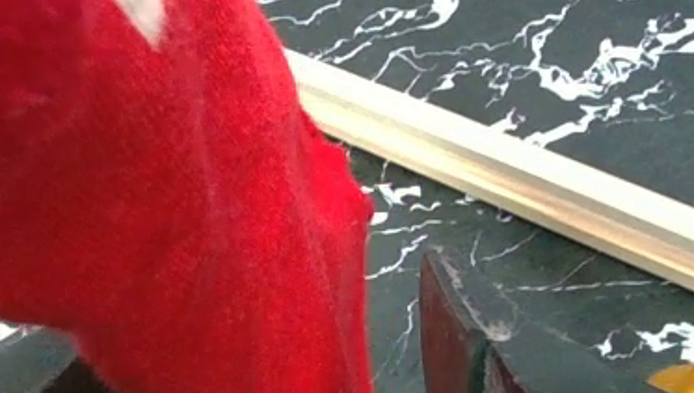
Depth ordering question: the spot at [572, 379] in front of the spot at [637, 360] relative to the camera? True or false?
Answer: true
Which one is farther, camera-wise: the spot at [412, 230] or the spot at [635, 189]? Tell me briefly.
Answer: The farther one is the spot at [412, 230].
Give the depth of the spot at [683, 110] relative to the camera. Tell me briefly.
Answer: Looks like 374 millimetres.
